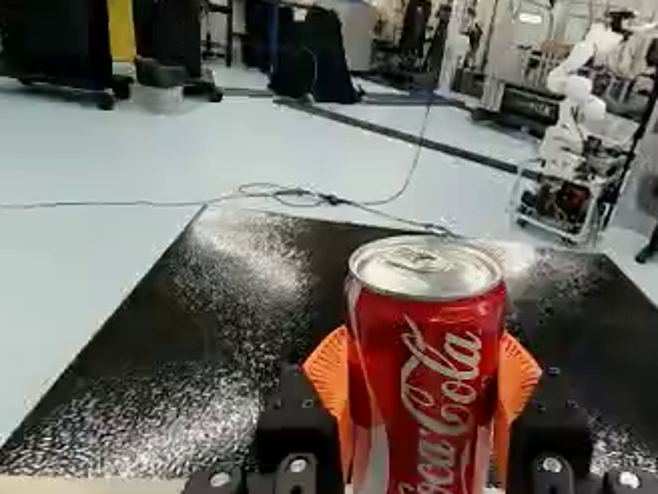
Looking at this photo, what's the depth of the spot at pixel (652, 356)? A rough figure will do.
35 centimetres
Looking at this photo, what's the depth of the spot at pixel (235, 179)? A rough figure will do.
296 centimetres
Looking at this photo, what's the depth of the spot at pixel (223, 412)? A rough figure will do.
30 centimetres
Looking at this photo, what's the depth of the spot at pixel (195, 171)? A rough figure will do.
300 centimetres
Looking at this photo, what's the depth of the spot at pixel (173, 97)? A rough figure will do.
415 centimetres
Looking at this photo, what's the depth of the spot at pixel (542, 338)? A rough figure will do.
37 centimetres
